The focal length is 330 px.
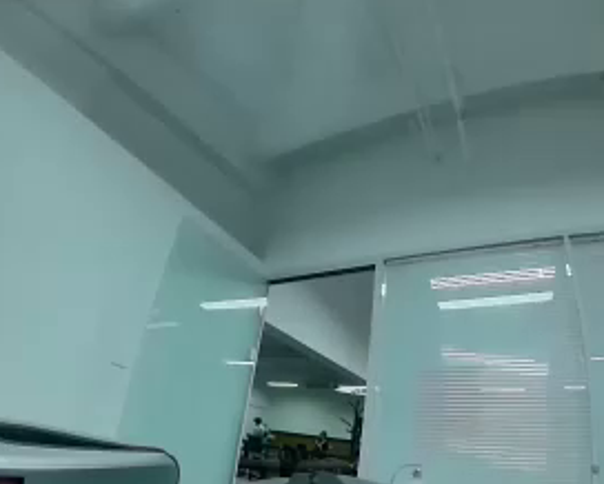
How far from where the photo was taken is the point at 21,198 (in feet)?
3.987

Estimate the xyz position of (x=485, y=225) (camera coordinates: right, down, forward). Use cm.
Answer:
(102.2, -11.9, 176.1)

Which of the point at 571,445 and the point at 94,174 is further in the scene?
the point at 94,174

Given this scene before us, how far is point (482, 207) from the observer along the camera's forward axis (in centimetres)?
182.2

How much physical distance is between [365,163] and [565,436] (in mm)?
2131

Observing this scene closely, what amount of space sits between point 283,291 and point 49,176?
173.1cm

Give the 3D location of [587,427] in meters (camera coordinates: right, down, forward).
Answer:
(1.212, 0.725, 1.003)

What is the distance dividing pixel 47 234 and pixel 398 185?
202.6cm

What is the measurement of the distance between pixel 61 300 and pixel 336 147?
2150mm

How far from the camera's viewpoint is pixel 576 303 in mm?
1297

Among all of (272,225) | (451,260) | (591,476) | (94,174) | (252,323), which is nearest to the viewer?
(591,476)

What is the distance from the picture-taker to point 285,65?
2.111 meters

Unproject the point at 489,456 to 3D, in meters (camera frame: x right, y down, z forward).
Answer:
(0.840, 0.917, 1.165)

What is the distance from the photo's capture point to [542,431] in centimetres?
110.1

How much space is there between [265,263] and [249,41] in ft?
5.043

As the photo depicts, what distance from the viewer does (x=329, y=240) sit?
2.335 m

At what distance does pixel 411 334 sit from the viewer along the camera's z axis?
1697 mm

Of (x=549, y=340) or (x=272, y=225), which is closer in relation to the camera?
(x=549, y=340)

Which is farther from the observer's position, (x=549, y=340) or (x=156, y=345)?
(x=156, y=345)

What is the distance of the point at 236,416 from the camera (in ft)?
6.473

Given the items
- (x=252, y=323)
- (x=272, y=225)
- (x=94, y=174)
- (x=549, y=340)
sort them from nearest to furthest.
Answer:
(x=549, y=340), (x=94, y=174), (x=252, y=323), (x=272, y=225)

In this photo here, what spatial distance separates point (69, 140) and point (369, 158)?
6.373ft

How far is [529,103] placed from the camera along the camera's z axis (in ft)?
6.370
